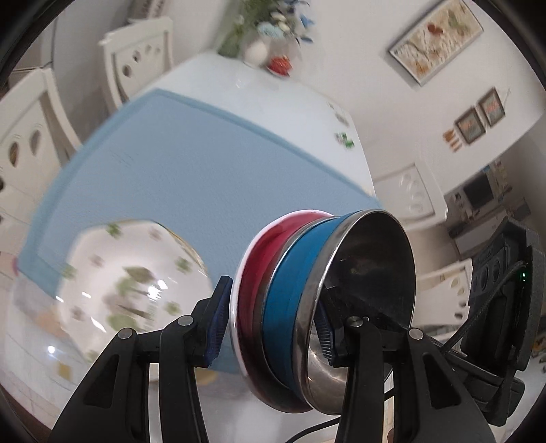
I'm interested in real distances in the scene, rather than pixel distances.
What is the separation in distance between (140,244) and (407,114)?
1276 mm

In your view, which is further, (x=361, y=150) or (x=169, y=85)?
(x=361, y=150)

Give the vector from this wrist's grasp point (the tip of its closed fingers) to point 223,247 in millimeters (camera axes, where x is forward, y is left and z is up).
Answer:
(181, 72, 5)

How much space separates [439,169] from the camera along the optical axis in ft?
3.56

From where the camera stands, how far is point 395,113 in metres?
0.86

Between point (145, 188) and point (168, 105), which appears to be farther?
point (168, 105)

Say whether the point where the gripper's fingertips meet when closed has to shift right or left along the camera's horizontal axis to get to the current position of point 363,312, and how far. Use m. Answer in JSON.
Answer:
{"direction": "right", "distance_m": 0.043}

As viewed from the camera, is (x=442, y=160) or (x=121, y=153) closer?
(x=121, y=153)

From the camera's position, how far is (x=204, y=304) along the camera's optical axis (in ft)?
0.29

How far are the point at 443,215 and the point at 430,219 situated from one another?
6.1 cm

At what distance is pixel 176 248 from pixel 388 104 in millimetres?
1157

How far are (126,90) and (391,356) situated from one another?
0.70 meters

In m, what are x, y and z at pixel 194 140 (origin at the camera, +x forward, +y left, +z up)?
(0.370, 0.151, 0.173)

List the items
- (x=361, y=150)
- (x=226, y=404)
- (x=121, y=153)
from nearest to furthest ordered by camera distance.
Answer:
1. (x=226, y=404)
2. (x=121, y=153)
3. (x=361, y=150)

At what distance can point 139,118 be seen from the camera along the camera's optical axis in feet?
1.07

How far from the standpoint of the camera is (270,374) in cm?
8.7

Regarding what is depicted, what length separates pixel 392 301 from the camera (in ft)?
0.44

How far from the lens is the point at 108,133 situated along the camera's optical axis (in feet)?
0.92

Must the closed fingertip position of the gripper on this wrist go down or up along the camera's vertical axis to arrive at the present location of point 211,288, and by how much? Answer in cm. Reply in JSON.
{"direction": "down", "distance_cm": 3.6}

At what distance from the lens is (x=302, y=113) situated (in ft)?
2.16

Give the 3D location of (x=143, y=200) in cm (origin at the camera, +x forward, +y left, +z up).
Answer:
(27.6, 19.5, 4.1)

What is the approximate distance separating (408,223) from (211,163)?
788 millimetres

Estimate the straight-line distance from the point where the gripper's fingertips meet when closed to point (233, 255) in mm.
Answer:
192

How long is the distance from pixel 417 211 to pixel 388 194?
18.8 centimetres

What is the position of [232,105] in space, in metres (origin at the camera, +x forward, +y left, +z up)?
(0.491, 0.103, 0.329)

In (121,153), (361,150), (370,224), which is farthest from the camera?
(361,150)

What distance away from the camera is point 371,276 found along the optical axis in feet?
0.48
